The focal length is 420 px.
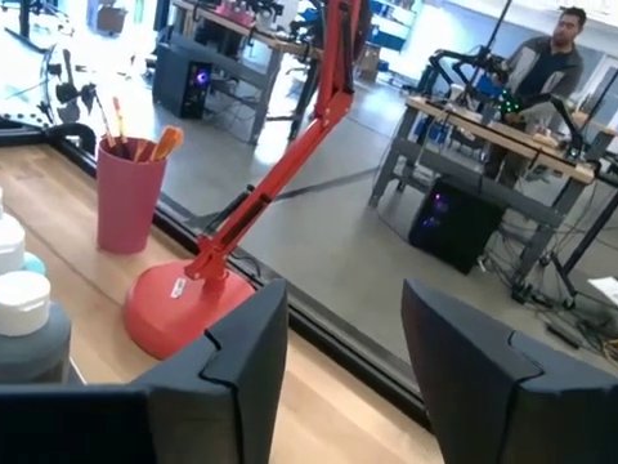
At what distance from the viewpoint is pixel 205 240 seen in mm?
438

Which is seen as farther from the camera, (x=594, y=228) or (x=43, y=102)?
(x=594, y=228)

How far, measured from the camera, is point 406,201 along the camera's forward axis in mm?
3411

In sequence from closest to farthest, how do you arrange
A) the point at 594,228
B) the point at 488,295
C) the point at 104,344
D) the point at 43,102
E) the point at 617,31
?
the point at 104,344 < the point at 43,102 < the point at 488,295 < the point at 594,228 < the point at 617,31

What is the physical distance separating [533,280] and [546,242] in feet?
0.96

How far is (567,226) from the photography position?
3.17 metres

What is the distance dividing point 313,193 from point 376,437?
2645 millimetres

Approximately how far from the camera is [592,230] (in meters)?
2.74

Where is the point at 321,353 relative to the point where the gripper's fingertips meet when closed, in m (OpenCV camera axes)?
(0.002, 0.121, 0.371)

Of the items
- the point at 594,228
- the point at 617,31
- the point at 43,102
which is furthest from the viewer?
the point at 617,31

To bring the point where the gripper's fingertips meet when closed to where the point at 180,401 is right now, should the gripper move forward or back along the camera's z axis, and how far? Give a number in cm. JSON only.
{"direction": "back", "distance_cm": 6.8}

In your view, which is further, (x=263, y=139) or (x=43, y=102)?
(x=263, y=139)

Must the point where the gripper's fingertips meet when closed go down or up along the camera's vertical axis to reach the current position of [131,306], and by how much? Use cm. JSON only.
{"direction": "down", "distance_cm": 5.7}

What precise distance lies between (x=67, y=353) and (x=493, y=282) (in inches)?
108.97

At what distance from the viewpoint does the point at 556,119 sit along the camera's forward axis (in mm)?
2951

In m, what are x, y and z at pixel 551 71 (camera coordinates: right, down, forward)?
(1.651, -1.090, 2.792)

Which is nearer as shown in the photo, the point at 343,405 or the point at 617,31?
the point at 343,405

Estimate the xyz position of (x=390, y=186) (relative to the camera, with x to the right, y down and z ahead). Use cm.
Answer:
(69.2, -38.8, 353.9)

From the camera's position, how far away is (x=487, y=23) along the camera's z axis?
4.17 m

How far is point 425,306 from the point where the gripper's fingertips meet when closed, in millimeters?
21

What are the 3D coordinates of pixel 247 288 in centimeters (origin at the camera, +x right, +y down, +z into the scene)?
(-7.2, 6.6, 49.6)

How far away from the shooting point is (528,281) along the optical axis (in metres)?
2.75

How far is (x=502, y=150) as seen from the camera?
9.407 ft

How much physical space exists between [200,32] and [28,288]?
3.88m

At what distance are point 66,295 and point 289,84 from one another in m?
3.76

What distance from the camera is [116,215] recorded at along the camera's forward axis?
49.8 centimetres

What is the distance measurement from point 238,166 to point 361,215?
94.9 centimetres
